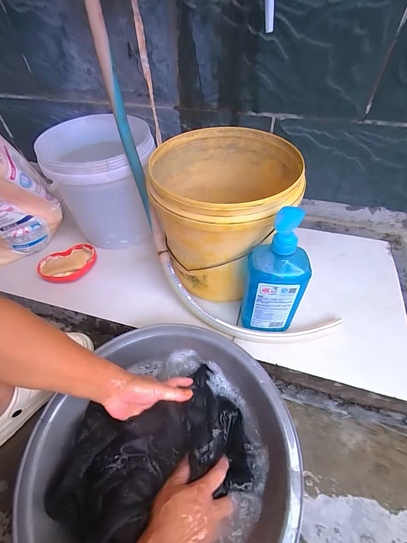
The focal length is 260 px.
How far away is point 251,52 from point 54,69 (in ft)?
1.497

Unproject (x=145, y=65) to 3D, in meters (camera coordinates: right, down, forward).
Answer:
(-0.112, -0.402, 0.506)

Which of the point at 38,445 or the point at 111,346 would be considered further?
the point at 111,346

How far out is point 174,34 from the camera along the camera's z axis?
503 mm

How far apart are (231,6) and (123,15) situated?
0.195 meters

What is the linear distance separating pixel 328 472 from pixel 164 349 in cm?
32.3

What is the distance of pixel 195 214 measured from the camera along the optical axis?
0.366 m

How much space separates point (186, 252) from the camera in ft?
1.526

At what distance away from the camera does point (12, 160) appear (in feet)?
1.733

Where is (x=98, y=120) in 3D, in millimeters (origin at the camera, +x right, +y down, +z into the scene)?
(-247, -357, 614)

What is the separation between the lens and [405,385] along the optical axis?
1.404 feet

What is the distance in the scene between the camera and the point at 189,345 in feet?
1.518

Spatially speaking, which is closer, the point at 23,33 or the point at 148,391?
the point at 148,391

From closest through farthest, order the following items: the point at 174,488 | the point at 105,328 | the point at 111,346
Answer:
the point at 174,488 → the point at 111,346 → the point at 105,328

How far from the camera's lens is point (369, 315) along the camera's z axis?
51.2 centimetres

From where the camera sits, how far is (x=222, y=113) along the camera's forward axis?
575 millimetres

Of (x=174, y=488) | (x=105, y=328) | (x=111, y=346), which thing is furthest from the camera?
(x=105, y=328)

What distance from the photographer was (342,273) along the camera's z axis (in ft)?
1.904

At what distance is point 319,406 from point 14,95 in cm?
100.9

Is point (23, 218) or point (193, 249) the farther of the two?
point (23, 218)

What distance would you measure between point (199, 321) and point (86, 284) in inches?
11.22

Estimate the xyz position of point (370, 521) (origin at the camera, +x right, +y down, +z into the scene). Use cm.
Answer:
(23.8, 35.5, 37.0)

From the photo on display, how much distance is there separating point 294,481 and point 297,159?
48.1cm
